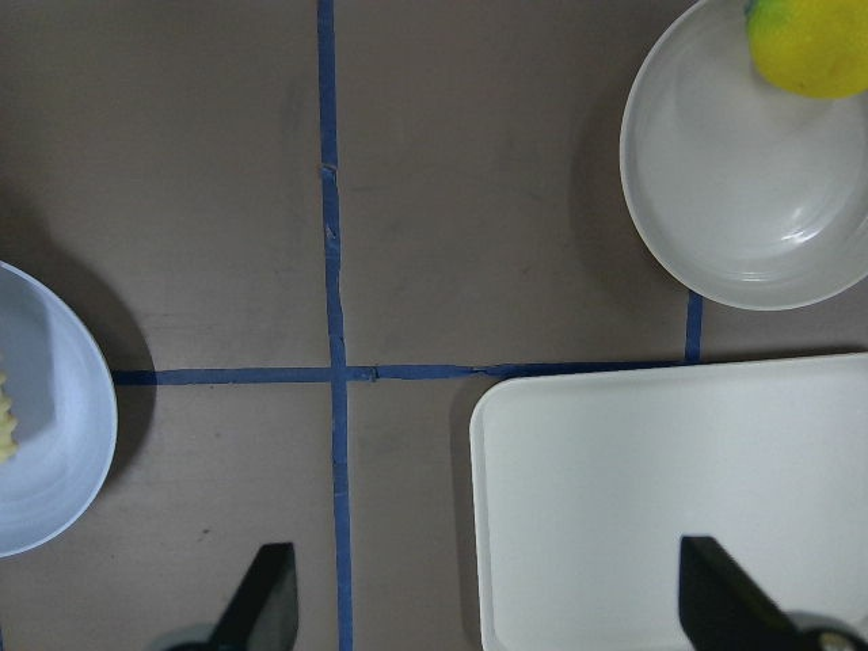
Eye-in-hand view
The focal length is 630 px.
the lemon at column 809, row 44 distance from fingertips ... 33.8 centimeters
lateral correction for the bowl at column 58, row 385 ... left
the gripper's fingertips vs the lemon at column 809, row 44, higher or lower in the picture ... lower
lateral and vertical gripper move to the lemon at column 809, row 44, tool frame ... right 19.1 centimeters, up 19.0 centimeters
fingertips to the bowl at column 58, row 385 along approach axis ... 24.8 centimeters
